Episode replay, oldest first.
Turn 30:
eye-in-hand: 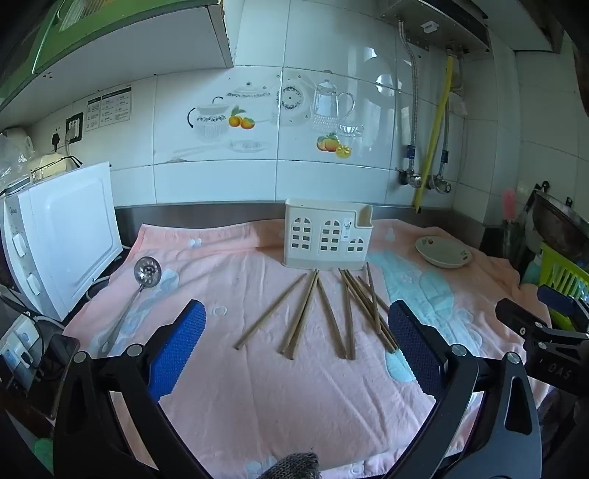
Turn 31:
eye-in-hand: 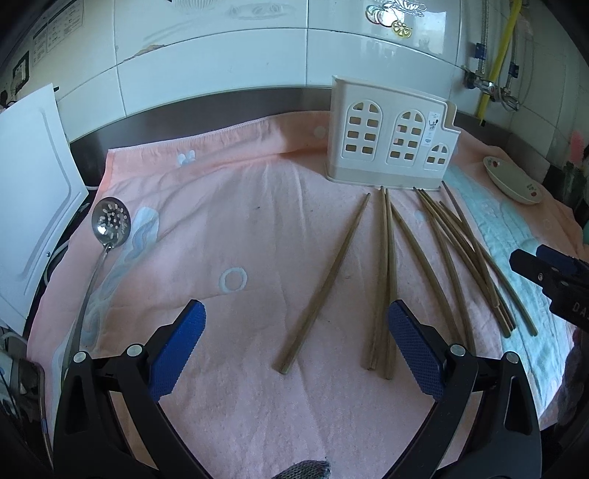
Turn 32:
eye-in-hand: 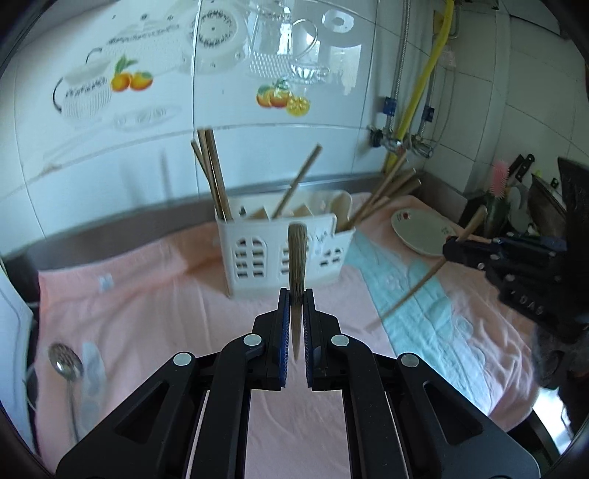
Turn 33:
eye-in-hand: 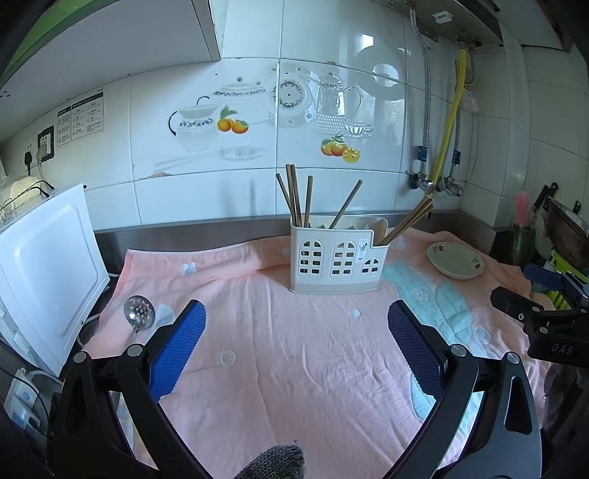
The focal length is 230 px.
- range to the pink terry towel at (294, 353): 12.3 inches
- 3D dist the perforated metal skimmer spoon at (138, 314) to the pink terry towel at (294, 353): 11.0 inches
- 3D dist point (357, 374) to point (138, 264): 19.7 inches
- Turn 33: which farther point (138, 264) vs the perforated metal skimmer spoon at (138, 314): point (138, 264)
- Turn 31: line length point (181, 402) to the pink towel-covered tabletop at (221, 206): 8.4 inches
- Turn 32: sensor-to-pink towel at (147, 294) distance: 12.0 inches
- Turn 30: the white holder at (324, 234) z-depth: 18.7 inches
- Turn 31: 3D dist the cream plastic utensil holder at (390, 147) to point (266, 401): 11.9 inches
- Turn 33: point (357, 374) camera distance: 10.9 inches
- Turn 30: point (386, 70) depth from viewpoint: 19.1 inches
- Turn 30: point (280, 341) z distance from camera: 12.2 inches
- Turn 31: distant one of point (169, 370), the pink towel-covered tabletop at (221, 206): the pink towel-covered tabletop at (221, 206)
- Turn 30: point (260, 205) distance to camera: 22.2 inches
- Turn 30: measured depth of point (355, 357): 11.1 inches
